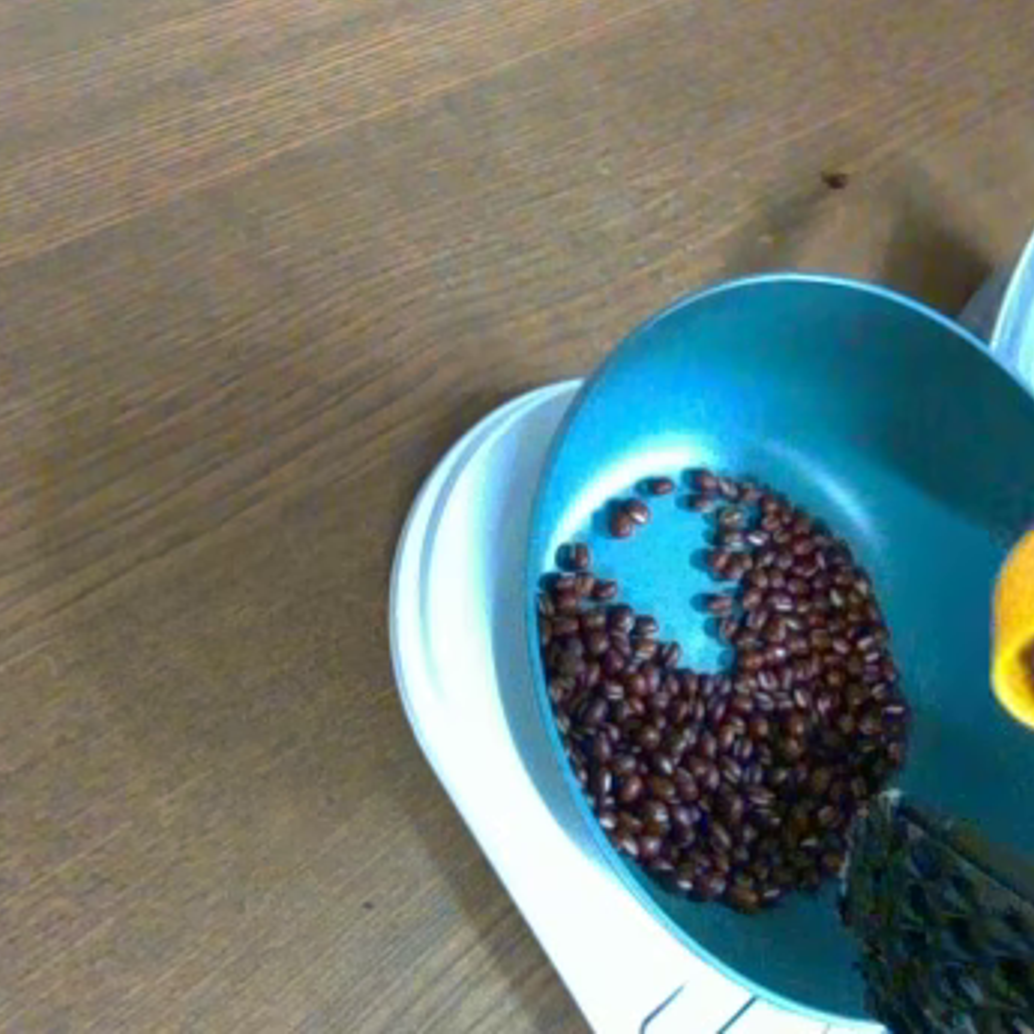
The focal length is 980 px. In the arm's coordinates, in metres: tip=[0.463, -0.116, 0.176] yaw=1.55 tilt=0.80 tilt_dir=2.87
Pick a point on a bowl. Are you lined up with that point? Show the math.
Bowl: at (864, 439)
Where the gripper would land if lowered straight down: (244, 817)
Gap right in the picture ≈ 0.166 m
Gap up in the picture ≈ 0.104 m
Picture right, in the arm's axes = (cos(yaw), sin(yaw)) = (cos(1.55), sin(1.55)) = (0.021, 1.000)
Picture up, in the arm's axes = (-sin(yaw), cos(yaw)) = (-1.000, 0.021)
Move = gap right × picture right + gap up × picture up = 0.166 × (0.021, 1.000) + 0.104 × (-1.000, 0.021) = (-0.101, 0.168) m
Target = tip + move = (0.463, -0.116) + (-0.101, 0.168) = (0.362, 0.052) m
Distance to move = √((-0.101)² + 0.168²) = 0.196 m
Lined up (within 0.02 m)? 0.196 ≥ 0.02, so no
